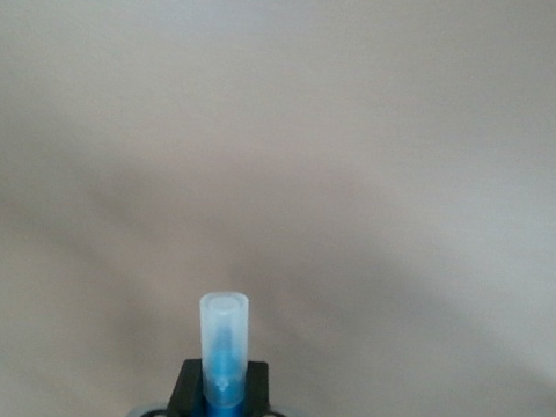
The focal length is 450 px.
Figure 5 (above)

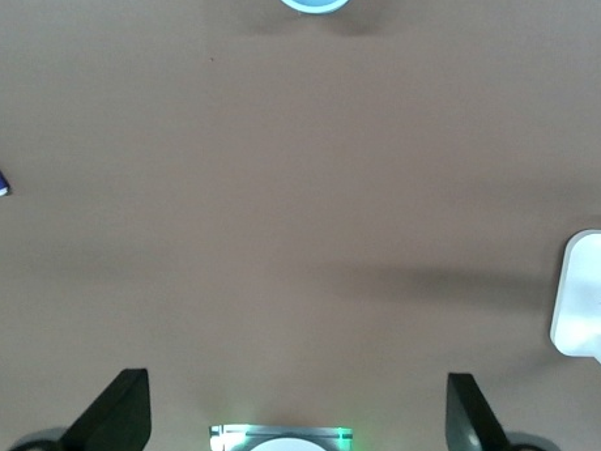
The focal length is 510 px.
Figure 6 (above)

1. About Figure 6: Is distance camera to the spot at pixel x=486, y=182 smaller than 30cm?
no
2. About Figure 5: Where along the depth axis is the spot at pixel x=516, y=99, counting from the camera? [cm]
approximately 22.3cm
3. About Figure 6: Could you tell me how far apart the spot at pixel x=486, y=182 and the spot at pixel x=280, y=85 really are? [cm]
approximately 25.9cm
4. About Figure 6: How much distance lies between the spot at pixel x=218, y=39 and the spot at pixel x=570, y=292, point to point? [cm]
approximately 49.6cm
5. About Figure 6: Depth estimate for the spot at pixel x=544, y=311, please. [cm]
approximately 61.8cm
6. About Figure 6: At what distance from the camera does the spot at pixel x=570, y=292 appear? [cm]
approximately 58.3cm
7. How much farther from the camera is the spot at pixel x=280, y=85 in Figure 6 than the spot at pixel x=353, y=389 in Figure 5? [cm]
29.5cm
